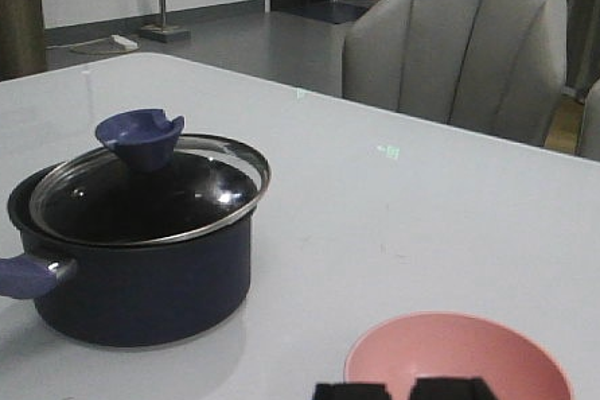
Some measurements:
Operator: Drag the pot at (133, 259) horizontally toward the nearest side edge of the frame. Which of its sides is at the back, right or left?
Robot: right
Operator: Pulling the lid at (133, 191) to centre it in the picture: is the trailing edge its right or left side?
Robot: left
